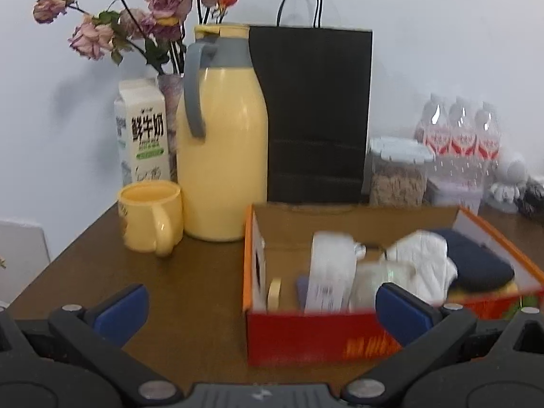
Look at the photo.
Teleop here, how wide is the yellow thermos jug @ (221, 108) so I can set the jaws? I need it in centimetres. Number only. 13
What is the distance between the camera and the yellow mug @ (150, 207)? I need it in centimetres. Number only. 46
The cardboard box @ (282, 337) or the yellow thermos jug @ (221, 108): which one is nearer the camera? cardboard box
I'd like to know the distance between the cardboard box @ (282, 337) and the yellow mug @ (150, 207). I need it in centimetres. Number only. 27
